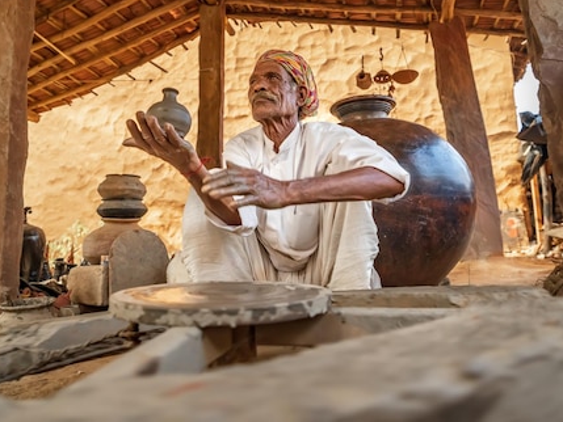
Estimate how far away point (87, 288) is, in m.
2.875
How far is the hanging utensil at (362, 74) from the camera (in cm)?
551.2
